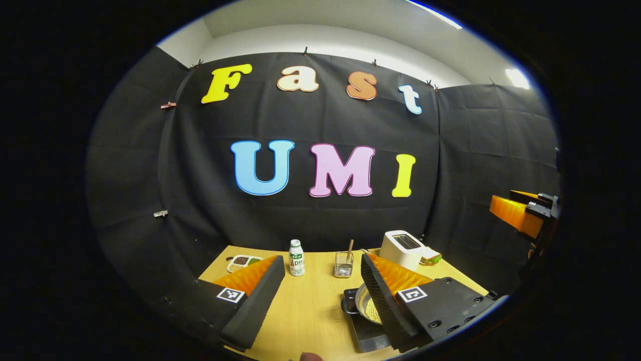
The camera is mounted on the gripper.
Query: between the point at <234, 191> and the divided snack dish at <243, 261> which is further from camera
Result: the point at <234, 191>
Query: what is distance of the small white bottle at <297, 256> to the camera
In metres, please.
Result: around 0.558 metres
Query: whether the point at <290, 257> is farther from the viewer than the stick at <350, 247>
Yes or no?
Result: no
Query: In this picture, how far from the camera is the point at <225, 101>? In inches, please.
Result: around 26.8 inches
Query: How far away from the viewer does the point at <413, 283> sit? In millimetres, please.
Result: around 73 millimetres
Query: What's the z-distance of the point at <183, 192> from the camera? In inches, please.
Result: around 26.6 inches
